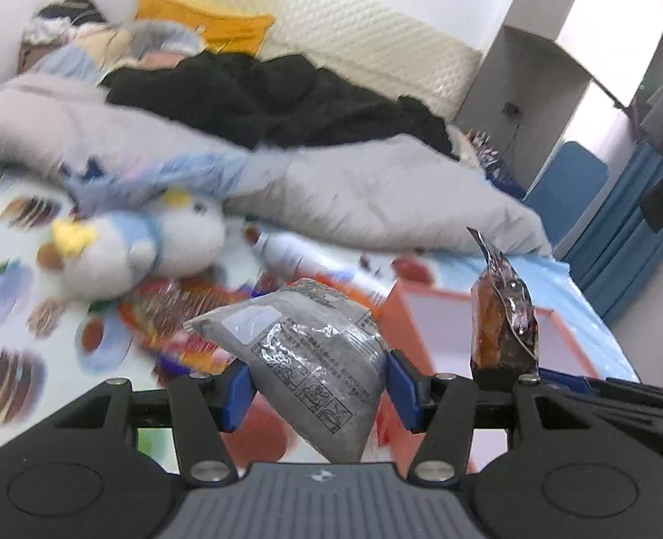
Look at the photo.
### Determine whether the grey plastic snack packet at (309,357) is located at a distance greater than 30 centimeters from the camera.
No

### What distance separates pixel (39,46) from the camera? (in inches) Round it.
42 inches

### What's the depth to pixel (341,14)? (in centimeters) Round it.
160 centimeters

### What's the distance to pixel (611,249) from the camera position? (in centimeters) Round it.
204 centimeters

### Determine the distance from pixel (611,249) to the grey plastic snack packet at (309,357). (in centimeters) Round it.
269 centimeters

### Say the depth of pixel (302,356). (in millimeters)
130 millimeters

